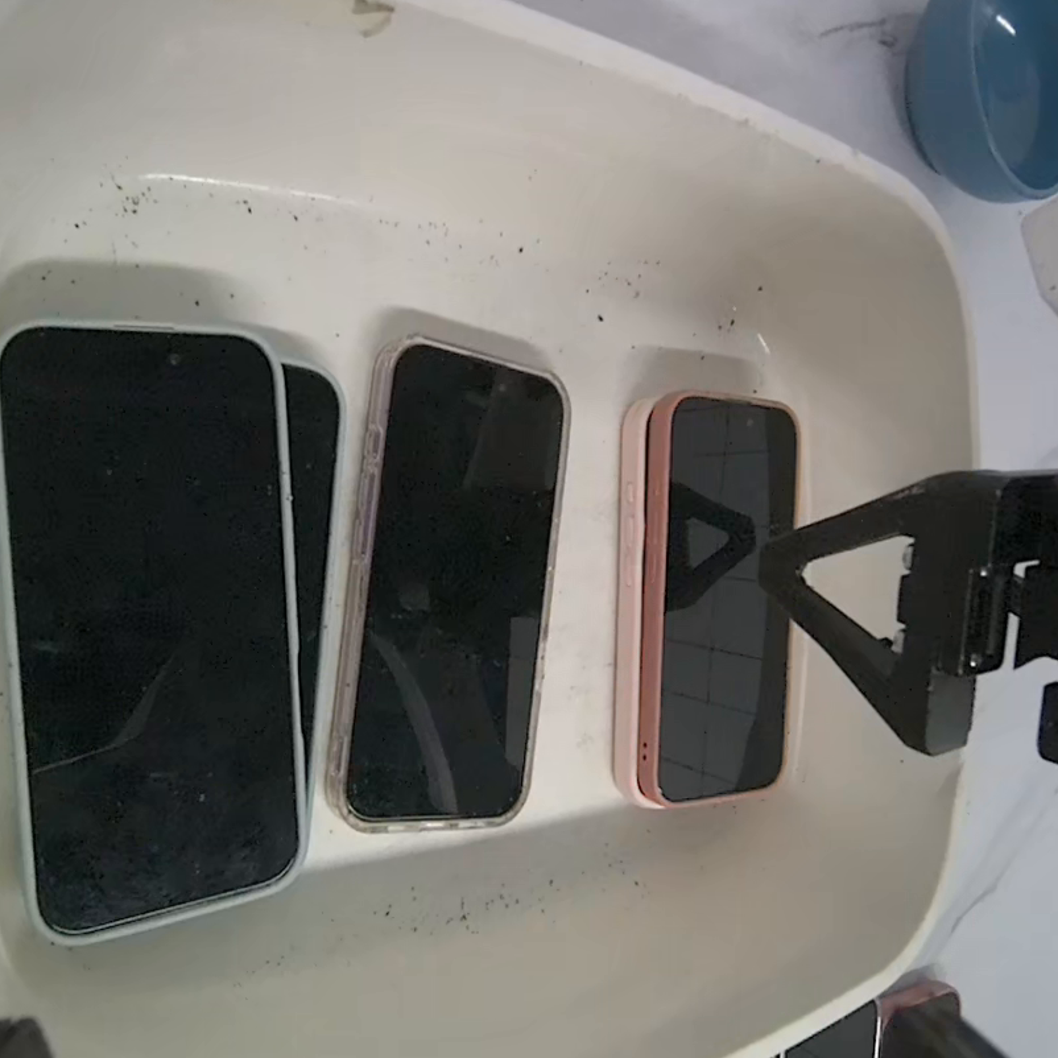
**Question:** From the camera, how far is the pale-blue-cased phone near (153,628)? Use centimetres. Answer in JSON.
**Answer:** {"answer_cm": 23.6}

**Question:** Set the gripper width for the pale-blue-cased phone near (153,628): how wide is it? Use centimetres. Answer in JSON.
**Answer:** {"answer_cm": 6.9}

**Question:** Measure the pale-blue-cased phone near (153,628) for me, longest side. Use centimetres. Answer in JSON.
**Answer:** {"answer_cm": 14.6}

